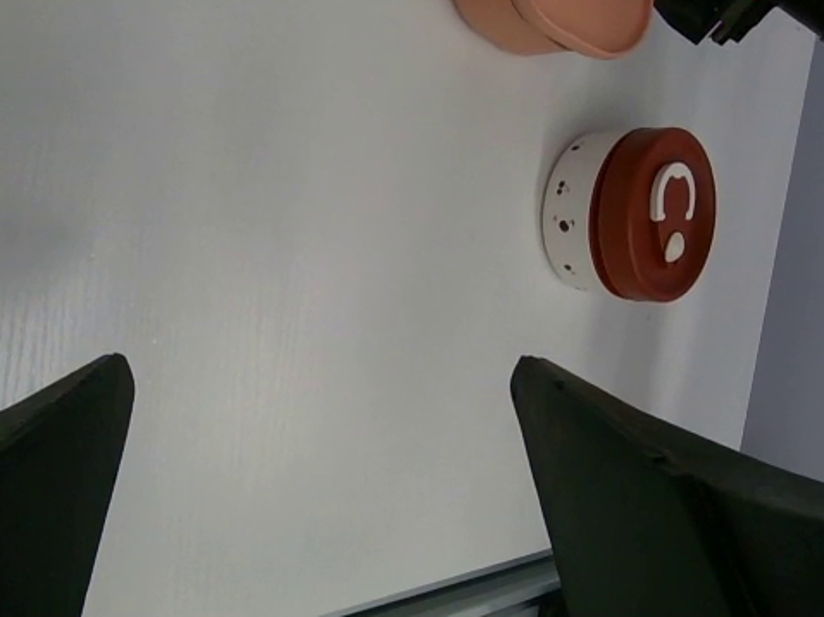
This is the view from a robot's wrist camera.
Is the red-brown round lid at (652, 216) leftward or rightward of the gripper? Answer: right
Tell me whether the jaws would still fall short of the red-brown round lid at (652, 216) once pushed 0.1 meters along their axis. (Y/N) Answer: Y.
